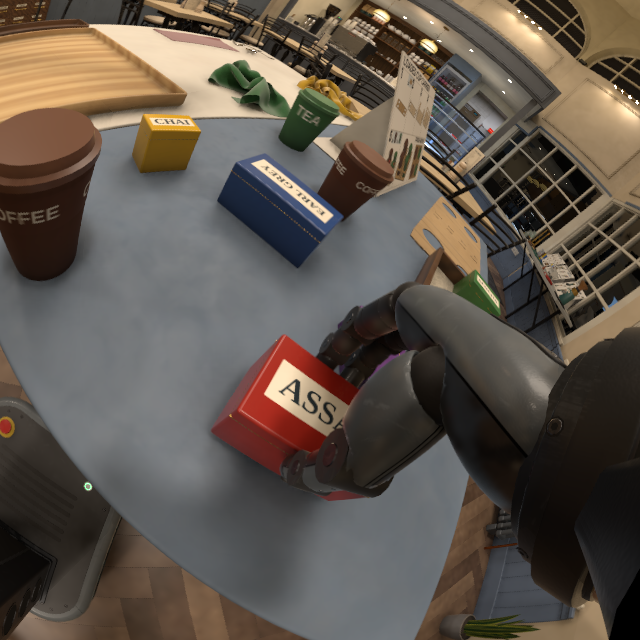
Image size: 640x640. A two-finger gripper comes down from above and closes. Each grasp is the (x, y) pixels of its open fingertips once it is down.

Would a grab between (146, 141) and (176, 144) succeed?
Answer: No

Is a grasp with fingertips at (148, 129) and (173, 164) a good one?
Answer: Yes

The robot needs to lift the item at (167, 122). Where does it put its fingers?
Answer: [[136, 132], [192, 160]]

